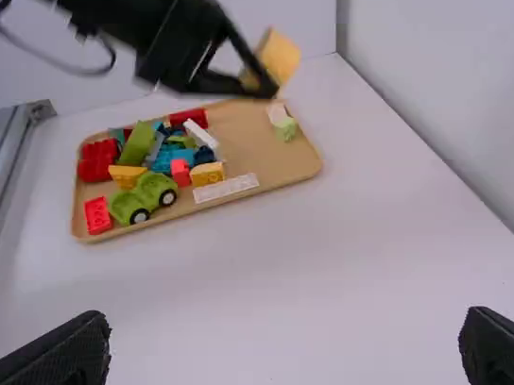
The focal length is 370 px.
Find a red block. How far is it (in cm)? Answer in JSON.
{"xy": [96, 215], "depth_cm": 52.7}
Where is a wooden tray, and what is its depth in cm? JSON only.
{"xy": [265, 166], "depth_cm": 58.9}
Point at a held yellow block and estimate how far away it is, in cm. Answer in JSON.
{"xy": [281, 55], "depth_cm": 29.3}
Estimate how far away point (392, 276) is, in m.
0.435
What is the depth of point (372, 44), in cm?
73.8
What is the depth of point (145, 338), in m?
0.406
